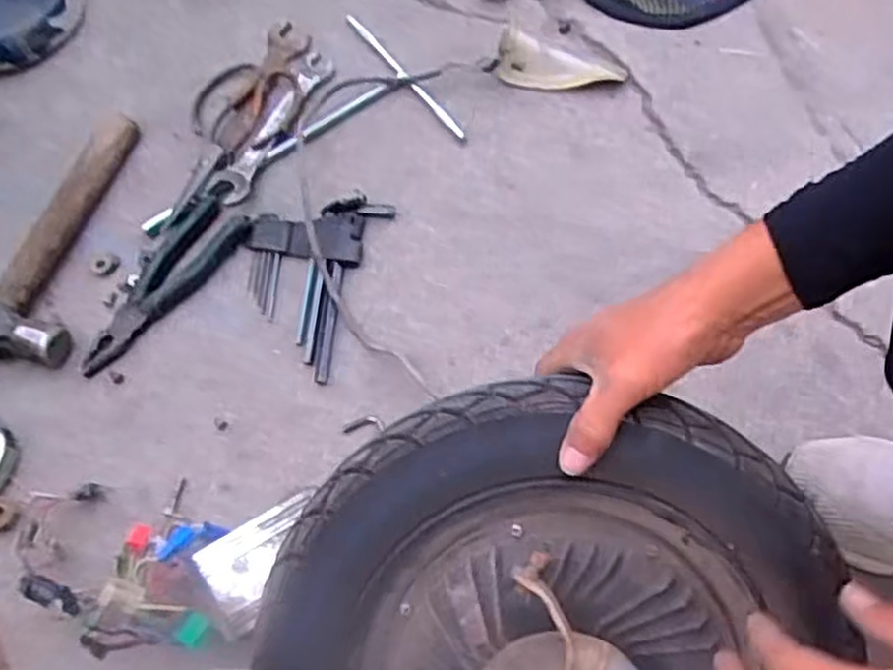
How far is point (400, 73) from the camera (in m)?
0.781
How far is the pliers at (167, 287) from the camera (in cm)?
69.0
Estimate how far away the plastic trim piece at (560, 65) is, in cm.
78.6
